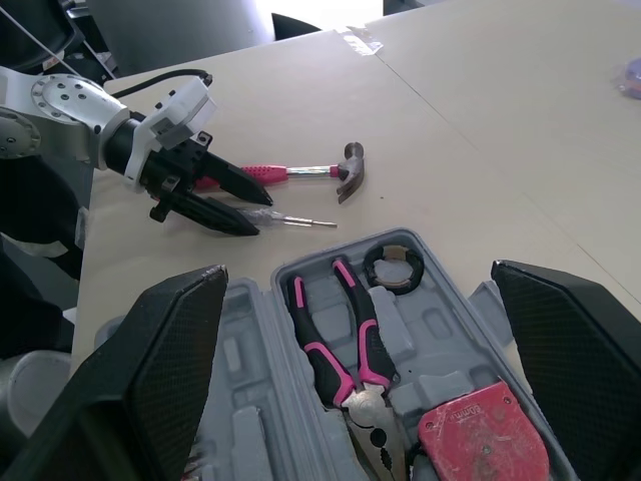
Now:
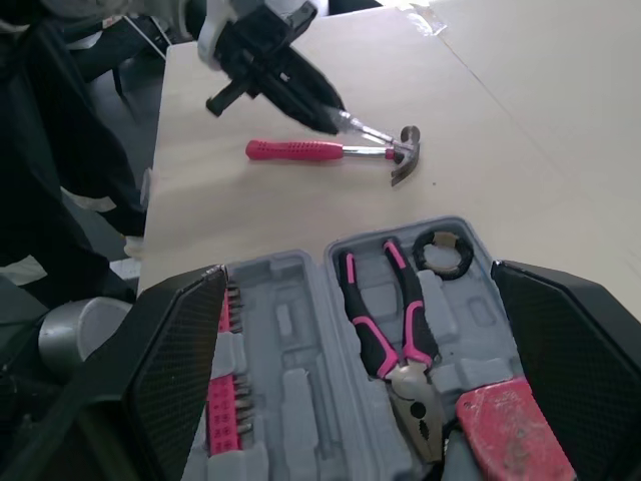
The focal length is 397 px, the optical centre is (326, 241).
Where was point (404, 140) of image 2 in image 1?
[347, 157]
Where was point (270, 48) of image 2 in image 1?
moved
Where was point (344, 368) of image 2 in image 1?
[297, 400]
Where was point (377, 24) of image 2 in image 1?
[316, 48]
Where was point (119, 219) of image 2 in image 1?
[72, 264]
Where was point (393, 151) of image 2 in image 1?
[337, 169]
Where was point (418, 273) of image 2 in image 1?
[369, 290]
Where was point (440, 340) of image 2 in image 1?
[396, 358]
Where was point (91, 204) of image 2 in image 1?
[40, 250]
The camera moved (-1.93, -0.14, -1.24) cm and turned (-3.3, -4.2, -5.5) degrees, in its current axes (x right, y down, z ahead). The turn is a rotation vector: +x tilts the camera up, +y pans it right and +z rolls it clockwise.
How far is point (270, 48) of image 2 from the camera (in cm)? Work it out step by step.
In image 1: it moved, so can't triangulate
Estimated depth ≈ 29.1 cm
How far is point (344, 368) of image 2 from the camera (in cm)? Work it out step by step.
In image 1: (297, 400)
Lens distortion: small
Without the rotation = (297, 400) rotated by (3.3, 4.2, 5.5) degrees = (313, 371)
Shift in x = 313 − 344 = -31 px
Pixels from centre = 313 − 326 = -13 px
Depth = (focal length × move right − pixels from centre × move ahead) ÷ shift = (397 × (-1.93) − (-13) × (-1.24)) ÷ (-31) = (-766.21 − 16.12) ÷ (-31) = -782.33 ÷ (-31) = 25.2 cm
